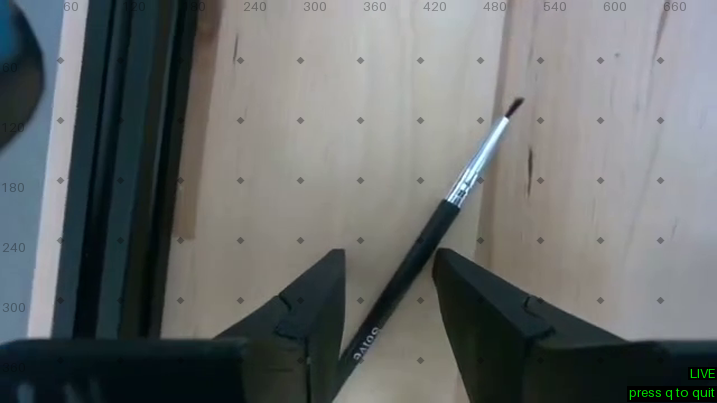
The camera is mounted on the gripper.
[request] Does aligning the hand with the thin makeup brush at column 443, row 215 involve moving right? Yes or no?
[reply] yes
